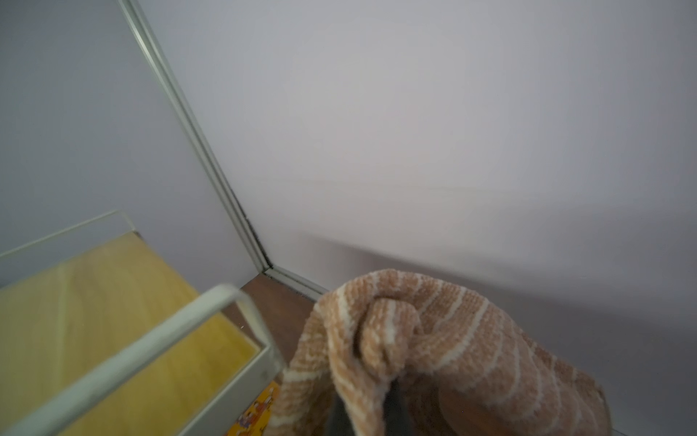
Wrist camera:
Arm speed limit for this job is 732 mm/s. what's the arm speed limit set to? The arm speed limit is 732 mm/s.
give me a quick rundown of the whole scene A brown and white striped cloth is bunched up at the gripper in front of a plain pale wall. To the left is a light wood-look surface with a white metal rail, and a bit of brown floor shows near the corner.
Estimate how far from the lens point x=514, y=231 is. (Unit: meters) It's roughly 0.246 metres from the lens.
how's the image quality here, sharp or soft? It's a bit soft and hazy, with fairly dim lighting.
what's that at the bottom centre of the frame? a brown cloth with pale stripes
